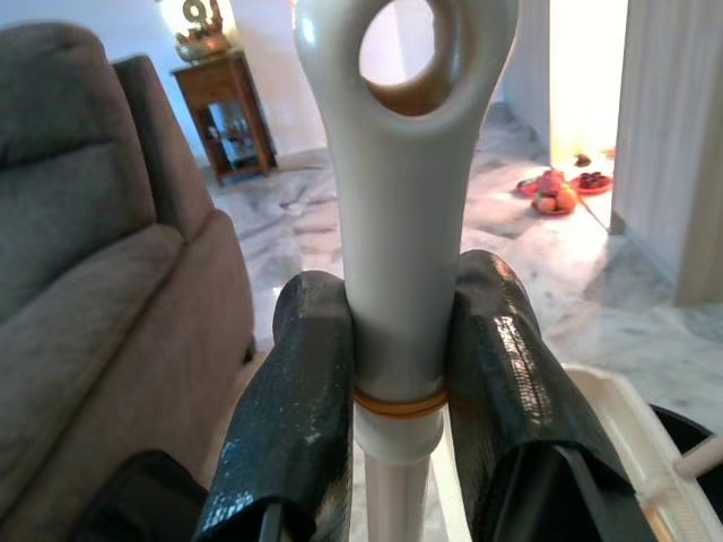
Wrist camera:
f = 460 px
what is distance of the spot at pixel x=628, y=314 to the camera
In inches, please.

45.8in

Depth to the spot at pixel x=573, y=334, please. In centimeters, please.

114.8cm

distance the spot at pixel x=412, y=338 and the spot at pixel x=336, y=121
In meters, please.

0.040m

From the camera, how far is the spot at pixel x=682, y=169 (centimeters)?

102.8cm

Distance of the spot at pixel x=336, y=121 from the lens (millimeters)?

64mm

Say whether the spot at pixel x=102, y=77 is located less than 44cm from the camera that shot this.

No

